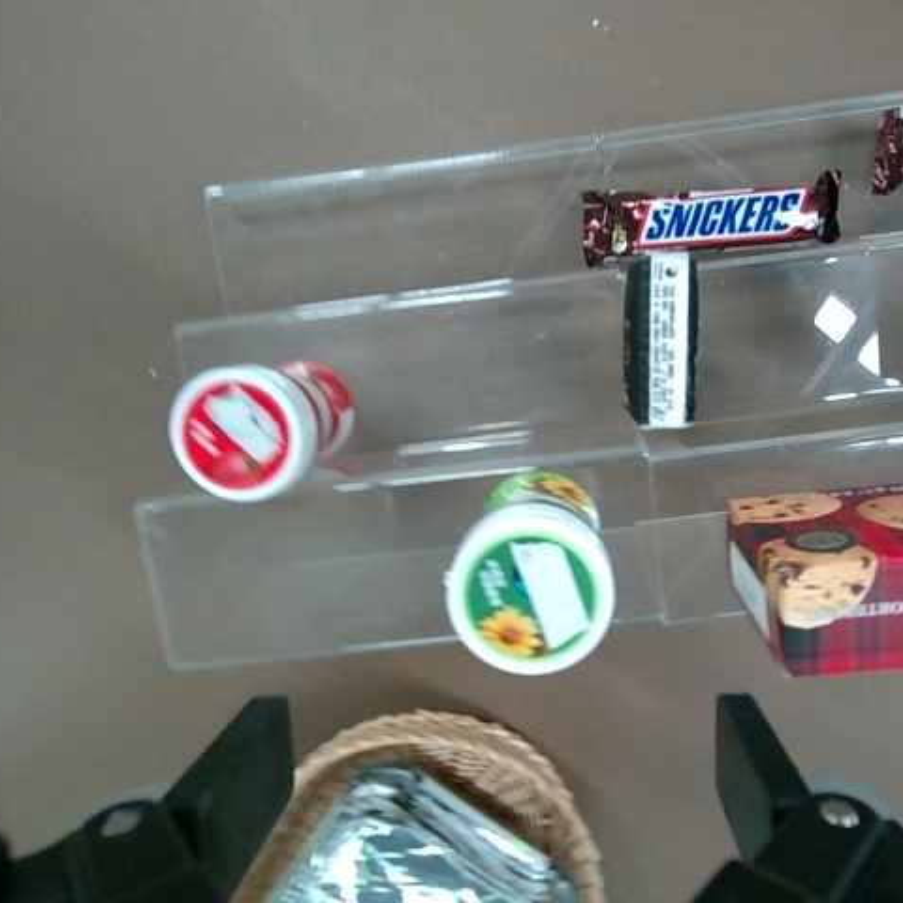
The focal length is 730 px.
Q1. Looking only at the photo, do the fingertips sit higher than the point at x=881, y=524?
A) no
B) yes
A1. A

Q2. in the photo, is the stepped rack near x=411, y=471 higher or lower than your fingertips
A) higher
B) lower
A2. A

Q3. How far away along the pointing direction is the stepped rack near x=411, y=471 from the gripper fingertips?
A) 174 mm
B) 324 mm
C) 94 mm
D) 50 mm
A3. A

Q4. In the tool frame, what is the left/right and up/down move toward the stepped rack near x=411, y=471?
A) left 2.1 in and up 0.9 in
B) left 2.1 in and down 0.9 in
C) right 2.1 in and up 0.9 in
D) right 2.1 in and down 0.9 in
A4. A

